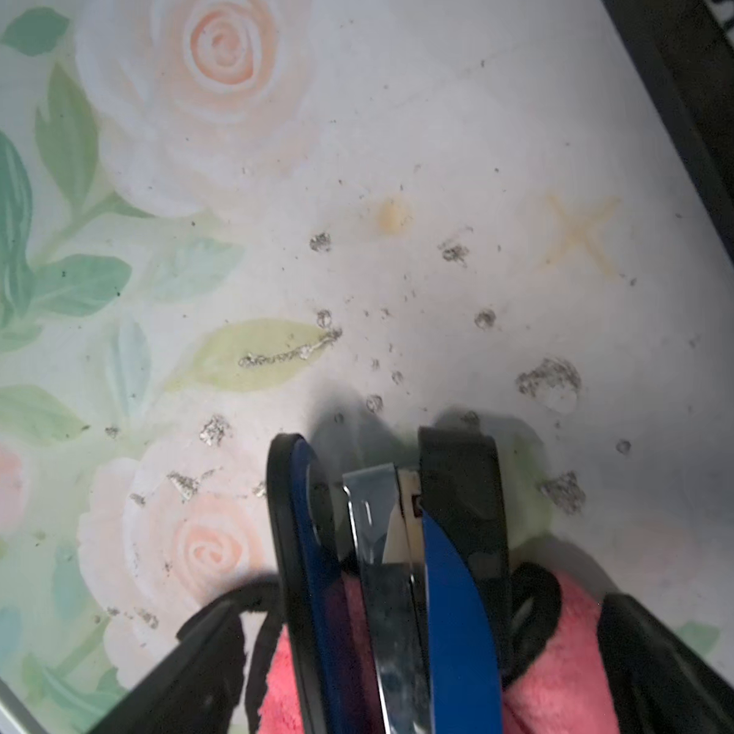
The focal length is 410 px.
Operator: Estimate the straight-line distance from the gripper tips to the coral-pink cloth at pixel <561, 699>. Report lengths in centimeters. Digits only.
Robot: 6.8
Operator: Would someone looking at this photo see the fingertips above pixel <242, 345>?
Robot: no
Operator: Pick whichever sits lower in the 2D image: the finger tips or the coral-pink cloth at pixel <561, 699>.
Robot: the coral-pink cloth at pixel <561, 699>
